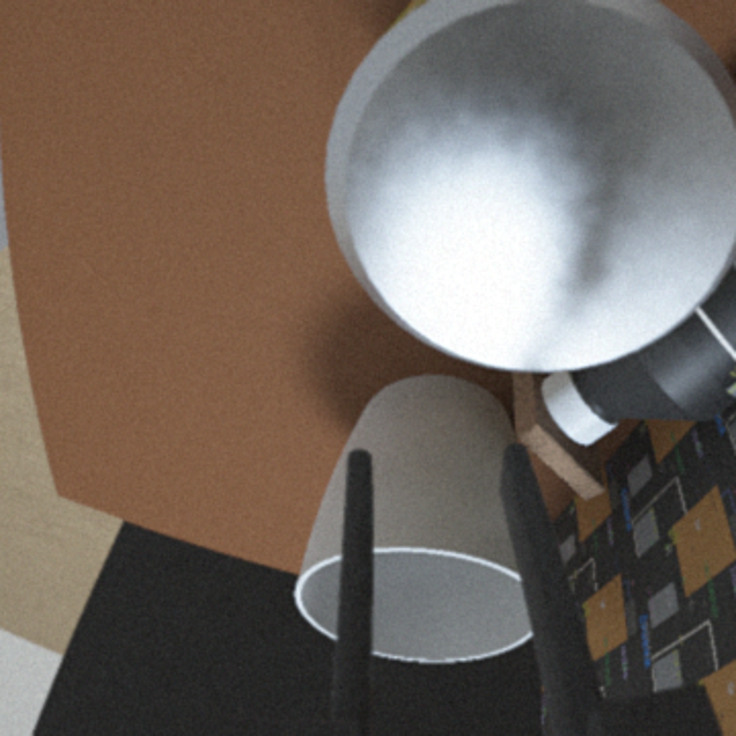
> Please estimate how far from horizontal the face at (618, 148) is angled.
0°
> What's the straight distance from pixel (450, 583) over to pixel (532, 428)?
9.3 centimetres
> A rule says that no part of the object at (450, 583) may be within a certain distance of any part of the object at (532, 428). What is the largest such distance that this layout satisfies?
0.8 centimetres
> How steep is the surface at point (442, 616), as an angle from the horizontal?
88°
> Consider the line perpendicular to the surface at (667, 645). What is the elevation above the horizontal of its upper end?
0°
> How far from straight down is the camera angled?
41°
